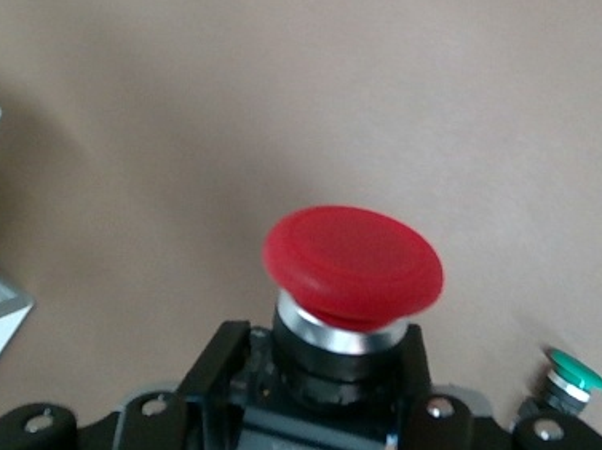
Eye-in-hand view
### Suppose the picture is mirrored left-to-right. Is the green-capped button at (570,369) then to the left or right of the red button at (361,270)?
Left.

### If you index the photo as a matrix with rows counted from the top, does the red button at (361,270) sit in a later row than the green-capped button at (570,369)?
No.

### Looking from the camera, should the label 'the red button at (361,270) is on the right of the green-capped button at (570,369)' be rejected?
Yes.

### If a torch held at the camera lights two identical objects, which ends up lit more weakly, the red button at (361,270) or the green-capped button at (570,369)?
The green-capped button.

